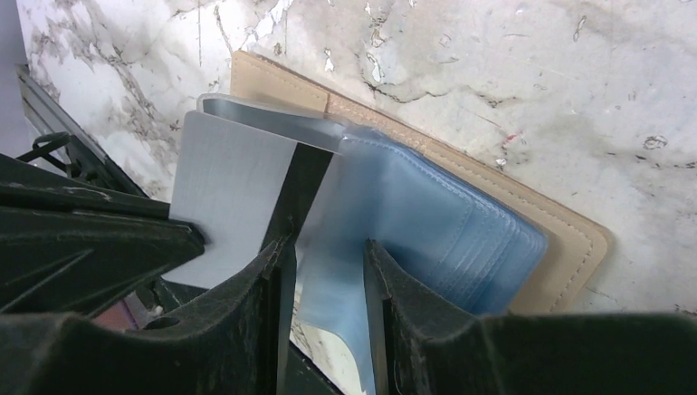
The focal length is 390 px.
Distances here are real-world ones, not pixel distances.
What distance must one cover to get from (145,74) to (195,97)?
0.066 m

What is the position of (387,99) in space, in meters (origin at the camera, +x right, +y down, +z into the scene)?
(0.014, -0.034, 0.137)

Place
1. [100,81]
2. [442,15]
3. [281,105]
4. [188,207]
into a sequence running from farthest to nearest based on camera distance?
[100,81] → [281,105] → [188,207] → [442,15]

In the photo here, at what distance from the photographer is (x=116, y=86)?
0.973ft

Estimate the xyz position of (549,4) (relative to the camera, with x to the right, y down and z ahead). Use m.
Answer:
(0.050, -0.048, 0.098)

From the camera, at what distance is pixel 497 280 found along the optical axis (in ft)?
0.393

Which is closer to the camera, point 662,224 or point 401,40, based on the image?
point 662,224

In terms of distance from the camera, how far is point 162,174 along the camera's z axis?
0.278 metres

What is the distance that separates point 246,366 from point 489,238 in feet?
0.258

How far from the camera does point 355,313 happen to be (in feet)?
0.550

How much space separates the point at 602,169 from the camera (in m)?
0.099

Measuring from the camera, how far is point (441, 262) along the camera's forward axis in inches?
5.17

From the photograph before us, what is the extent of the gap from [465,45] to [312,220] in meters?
0.080

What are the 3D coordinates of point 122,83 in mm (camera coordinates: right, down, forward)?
(-169, -85, 288)

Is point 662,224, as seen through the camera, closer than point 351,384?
Yes

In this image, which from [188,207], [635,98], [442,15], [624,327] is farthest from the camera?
[188,207]

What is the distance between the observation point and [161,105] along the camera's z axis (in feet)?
0.831

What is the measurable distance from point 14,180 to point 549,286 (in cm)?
17.5

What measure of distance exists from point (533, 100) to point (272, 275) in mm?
85

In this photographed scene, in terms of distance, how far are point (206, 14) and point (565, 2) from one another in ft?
0.545

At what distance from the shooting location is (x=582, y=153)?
0.332 feet

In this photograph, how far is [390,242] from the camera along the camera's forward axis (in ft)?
0.464

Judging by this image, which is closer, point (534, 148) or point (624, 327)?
point (624, 327)
